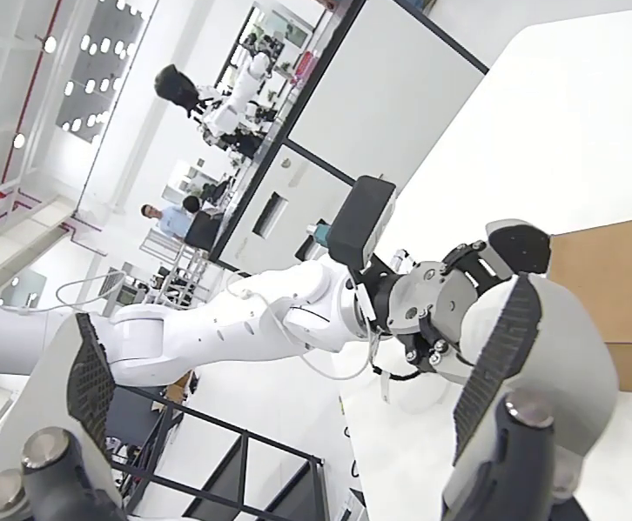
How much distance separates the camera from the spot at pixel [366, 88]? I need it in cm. 94.0 cm
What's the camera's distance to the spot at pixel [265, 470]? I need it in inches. 83.6 in
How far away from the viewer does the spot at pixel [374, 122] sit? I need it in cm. 97.2 cm
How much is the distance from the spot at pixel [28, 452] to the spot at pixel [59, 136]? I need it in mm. 6332 mm
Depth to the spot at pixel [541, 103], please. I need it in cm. 53.7 cm
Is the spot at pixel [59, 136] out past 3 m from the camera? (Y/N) Y
